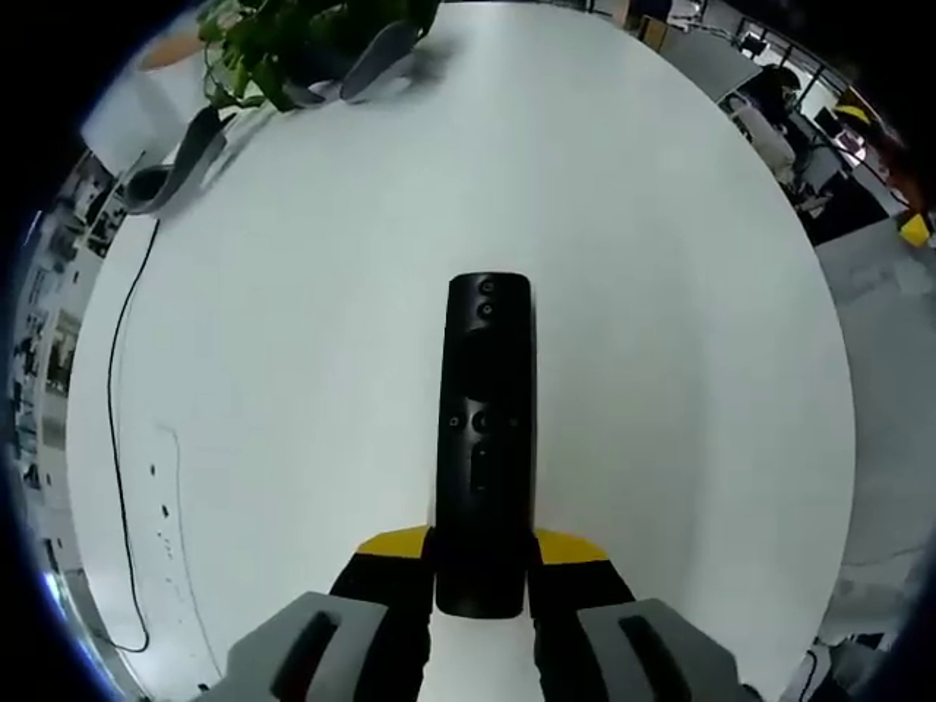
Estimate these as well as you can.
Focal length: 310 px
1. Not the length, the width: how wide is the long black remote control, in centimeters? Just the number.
3.6
